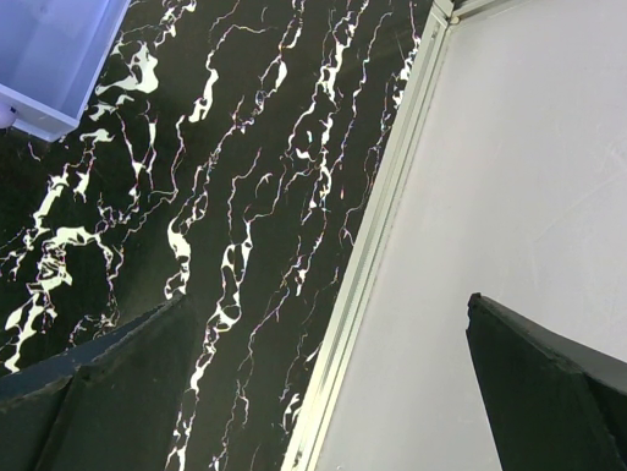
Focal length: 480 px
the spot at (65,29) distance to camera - 0.352 m
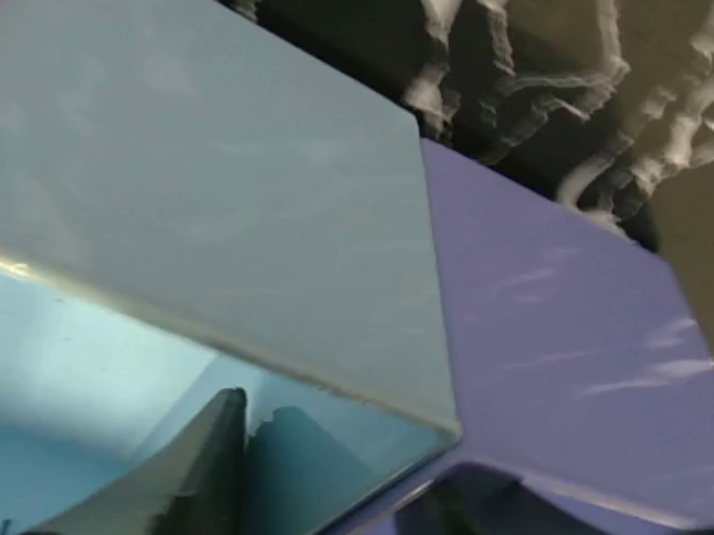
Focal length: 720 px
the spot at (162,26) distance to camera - 0.107 m
